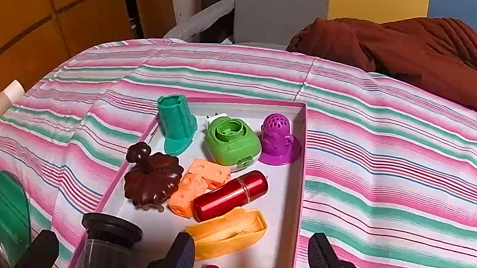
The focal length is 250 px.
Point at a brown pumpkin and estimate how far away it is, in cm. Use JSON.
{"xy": [152, 178], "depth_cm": 22.9}
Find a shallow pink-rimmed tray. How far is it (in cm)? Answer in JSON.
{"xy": [299, 171], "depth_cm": 25.3}
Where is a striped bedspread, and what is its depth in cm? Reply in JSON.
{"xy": [422, 171], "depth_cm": 26.4}
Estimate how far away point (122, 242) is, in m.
0.185
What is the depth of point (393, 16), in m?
0.698
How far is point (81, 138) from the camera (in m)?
0.312
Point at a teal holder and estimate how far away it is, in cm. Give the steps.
Location: (175, 125)
Edges: (173, 94), (183, 152)
Apparent span = sqrt((183 - 173)^2 + (152 - 94)^2) = 59 px
Real span ≈ 7.2 cm
Distance = focal length * real span / apparent span = 250 * 7.2 / 59 = 30.5 cm
